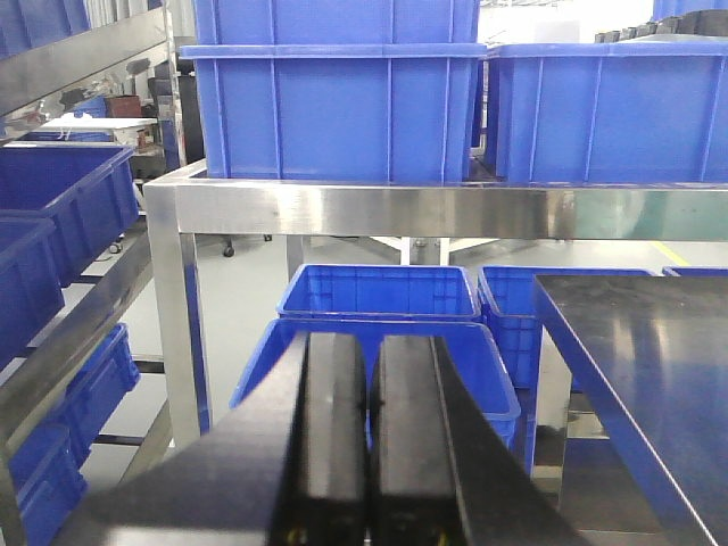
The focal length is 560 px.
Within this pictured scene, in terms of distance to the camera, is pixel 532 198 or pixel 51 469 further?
pixel 51 469

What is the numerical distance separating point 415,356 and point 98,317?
3.358 ft

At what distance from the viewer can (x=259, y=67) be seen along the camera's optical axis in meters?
0.65

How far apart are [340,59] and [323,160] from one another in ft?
0.39

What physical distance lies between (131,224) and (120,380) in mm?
454

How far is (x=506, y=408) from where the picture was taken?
847 mm

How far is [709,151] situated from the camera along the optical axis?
66.0 centimetres

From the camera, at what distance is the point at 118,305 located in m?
1.07

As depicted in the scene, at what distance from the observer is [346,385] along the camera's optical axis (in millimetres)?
99

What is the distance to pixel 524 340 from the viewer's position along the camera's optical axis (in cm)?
111.0

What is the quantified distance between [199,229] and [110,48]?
48.6 centimetres

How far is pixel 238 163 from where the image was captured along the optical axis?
2.277ft

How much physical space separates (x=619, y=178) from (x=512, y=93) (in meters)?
0.16

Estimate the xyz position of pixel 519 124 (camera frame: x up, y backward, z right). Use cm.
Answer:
(14.5, -66.6, 19.9)

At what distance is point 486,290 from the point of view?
4.096ft

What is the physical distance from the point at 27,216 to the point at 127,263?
0.599 feet

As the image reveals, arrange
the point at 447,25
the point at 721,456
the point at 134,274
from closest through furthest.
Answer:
1. the point at 721,456
2. the point at 447,25
3. the point at 134,274

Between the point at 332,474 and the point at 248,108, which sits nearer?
the point at 332,474

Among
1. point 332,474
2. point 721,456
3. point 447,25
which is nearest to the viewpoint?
point 332,474

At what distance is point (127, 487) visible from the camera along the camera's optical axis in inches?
2.62

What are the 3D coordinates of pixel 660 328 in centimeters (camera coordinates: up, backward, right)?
(-7.8, -54.4, 29.7)

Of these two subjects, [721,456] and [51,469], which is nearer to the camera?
[721,456]

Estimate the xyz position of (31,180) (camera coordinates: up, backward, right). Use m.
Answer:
(0.143, -1.205, -0.679)
